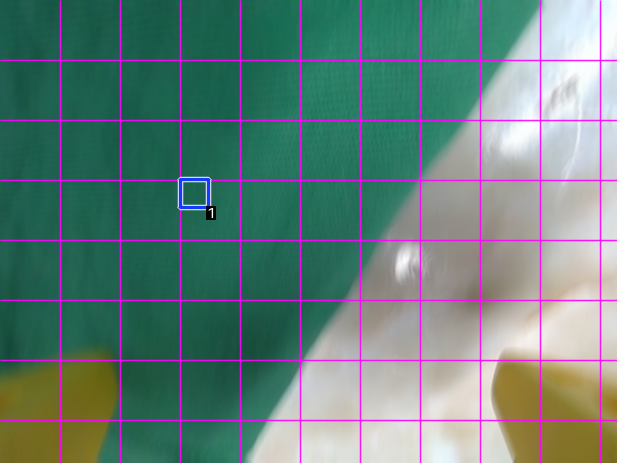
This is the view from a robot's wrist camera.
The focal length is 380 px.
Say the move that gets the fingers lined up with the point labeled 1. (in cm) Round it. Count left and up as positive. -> [+3, +4]
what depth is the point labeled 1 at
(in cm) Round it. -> 9
